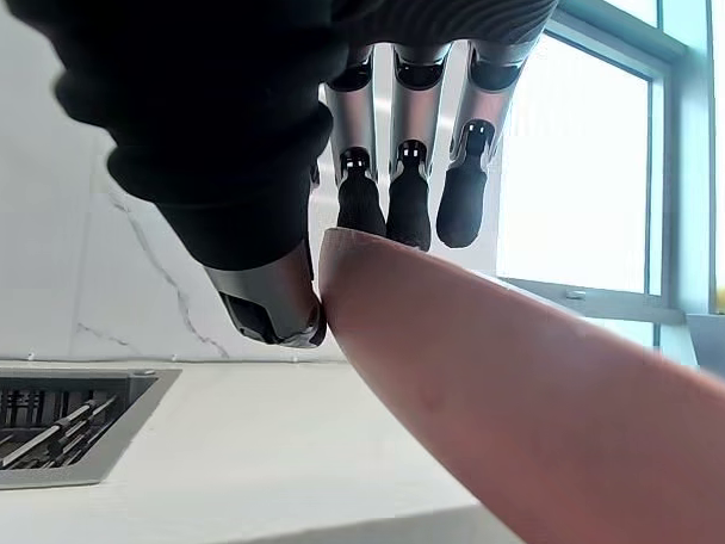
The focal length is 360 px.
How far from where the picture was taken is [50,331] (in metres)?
0.521

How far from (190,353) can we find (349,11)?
2.128 ft

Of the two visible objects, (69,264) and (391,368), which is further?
(69,264)

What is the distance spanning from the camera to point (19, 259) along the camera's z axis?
506 mm

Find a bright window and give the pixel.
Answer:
(571,162)

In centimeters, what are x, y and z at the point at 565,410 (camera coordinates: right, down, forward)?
(2.5, 1.7, 4.5)

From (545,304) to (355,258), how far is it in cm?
3.4

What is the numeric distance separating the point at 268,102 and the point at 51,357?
26.62 inches

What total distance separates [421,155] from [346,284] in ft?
0.245

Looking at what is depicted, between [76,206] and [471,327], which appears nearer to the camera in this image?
[471,327]

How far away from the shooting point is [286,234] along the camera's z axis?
6.0cm

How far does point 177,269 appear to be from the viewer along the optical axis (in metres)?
0.586

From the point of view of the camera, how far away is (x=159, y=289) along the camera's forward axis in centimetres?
58.3

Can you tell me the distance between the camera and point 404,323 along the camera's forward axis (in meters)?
0.062

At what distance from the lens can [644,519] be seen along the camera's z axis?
1.56 inches

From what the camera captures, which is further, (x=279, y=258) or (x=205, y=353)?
(x=205, y=353)

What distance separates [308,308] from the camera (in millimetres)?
76

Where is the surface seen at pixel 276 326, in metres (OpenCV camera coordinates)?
(-0.018, 0.011, 0.075)
